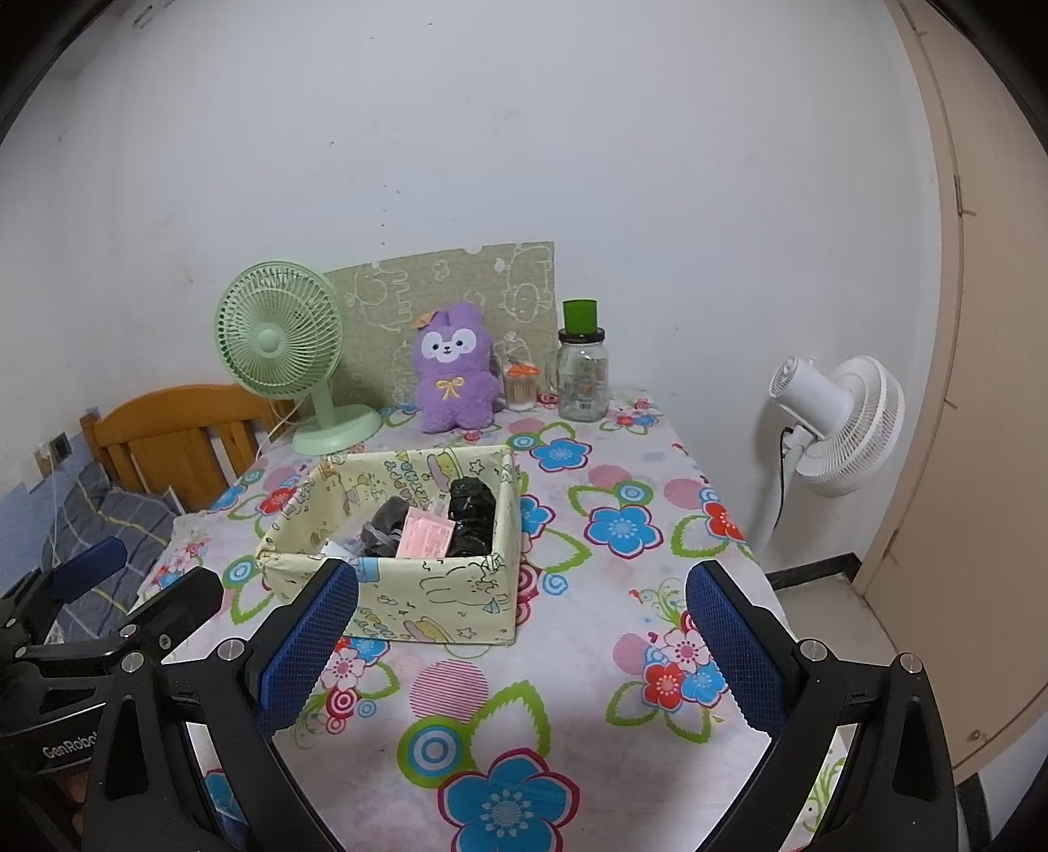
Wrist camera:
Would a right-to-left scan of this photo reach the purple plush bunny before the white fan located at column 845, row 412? no
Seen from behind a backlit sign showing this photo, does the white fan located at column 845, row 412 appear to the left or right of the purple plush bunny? left
